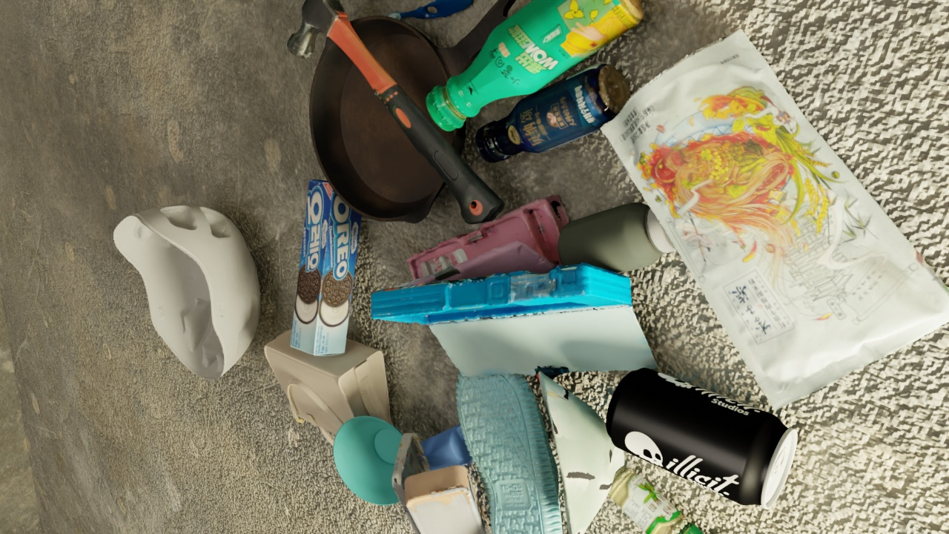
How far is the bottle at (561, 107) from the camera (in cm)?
64.6
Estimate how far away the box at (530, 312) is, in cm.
67.3
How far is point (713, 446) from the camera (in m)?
0.56
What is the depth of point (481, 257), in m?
0.68
